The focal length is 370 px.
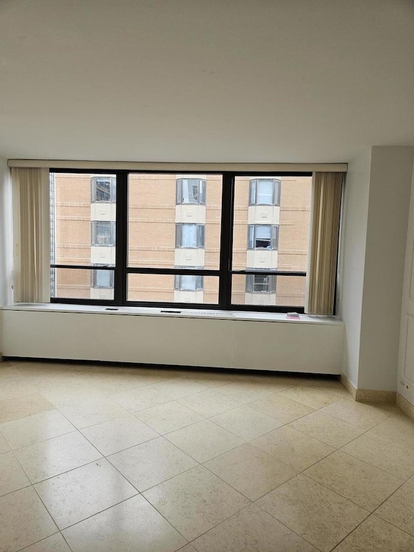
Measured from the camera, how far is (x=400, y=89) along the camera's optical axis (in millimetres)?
2201

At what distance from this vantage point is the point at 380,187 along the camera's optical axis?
3.49 meters

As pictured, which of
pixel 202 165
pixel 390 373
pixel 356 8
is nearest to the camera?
pixel 356 8

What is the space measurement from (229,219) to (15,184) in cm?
268

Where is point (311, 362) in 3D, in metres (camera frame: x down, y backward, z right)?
(0.98, -4.18, 1.19)

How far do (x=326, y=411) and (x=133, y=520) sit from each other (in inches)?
81.9

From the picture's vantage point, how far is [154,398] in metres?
3.59

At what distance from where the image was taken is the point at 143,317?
4.35 meters

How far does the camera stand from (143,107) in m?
2.61

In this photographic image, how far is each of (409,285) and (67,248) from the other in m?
3.96

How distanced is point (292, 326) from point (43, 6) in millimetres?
3544

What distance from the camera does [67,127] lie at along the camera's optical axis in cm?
315

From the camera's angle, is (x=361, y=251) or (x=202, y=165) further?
(x=202, y=165)

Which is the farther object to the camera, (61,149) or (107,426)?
(61,149)

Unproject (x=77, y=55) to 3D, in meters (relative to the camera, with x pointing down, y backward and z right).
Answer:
(-1.14, -1.91, -0.67)

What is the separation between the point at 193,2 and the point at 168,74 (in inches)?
25.3

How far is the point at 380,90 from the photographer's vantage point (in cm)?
222

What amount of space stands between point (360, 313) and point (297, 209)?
5.02ft

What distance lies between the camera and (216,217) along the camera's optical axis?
4605 millimetres

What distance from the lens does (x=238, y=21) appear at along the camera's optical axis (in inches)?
62.2

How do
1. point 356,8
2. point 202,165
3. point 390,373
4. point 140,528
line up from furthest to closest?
point 202,165 → point 390,373 → point 140,528 → point 356,8

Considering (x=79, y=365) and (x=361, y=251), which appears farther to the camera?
(x=79, y=365)

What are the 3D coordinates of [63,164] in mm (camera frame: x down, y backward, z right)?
(-1340, -4438, -1734)
